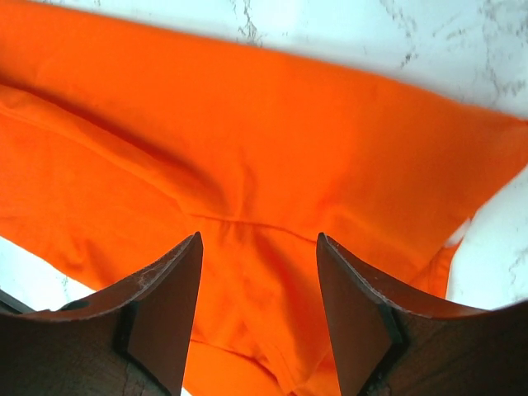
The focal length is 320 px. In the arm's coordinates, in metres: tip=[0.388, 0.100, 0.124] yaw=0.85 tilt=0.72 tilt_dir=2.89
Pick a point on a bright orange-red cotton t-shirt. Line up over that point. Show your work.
Bright orange-red cotton t-shirt: pixel (147, 136)
Where the gripper would land: (311, 195)
Gap right in the picture: about -0.152 m
Gap up in the picture: about 0.042 m
Picture right, in the arm's axes = (cos(yaw), sin(yaw)) = (cos(0.85), sin(0.85)) = (0.660, 0.751)
Picture up, in the arm's axes = (-sin(yaw), cos(yaw)) = (-0.751, 0.660)
Move = gap right * picture right + gap up * picture up = -0.152 * (0.660, 0.751) + 0.042 * (-0.751, 0.660) = (-0.132, -0.086) m
New position = tip + move = (0.388, 0.100) + (-0.132, -0.086) = (0.256, 0.014) m
Length of the move = sqrt((-0.132)^2 + (-0.086)^2) = 0.158 m
Already lined up (within 0.02 m)? 0.158 >= 0.02, so no
